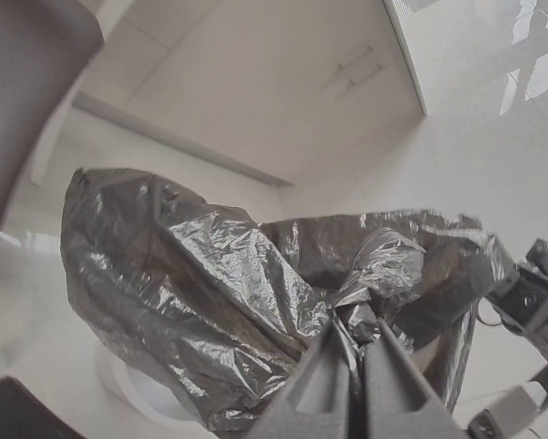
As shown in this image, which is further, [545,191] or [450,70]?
[450,70]

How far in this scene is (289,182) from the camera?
1174 mm

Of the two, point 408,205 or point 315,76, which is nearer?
point 315,76

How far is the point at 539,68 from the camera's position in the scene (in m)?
0.512

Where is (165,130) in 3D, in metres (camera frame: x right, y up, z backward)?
(-0.327, 0.246, -0.722)

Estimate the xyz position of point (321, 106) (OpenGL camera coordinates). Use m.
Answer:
(0.135, 0.354, -0.742)

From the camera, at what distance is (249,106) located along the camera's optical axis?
69.4 cm

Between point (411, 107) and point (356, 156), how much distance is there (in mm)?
313

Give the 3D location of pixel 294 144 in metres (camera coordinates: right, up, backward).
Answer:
(0.066, 0.273, -0.905)

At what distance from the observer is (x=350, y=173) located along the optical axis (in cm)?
103.1

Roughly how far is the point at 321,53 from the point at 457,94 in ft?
2.103

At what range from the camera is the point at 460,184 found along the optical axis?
2.391 feet

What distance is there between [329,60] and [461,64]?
68.2 centimetres

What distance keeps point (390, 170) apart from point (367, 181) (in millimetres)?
109

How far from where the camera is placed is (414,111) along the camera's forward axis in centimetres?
82.8

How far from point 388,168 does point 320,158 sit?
28.7cm

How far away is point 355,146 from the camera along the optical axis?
0.990m

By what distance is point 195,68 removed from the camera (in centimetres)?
54.9

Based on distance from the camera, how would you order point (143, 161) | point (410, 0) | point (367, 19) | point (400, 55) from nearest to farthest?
point (367, 19), point (400, 55), point (143, 161), point (410, 0)

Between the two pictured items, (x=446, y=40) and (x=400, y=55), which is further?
(x=446, y=40)

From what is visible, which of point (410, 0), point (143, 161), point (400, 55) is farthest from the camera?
point (410, 0)

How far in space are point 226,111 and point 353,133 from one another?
0.488 meters

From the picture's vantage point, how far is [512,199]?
60.3 cm
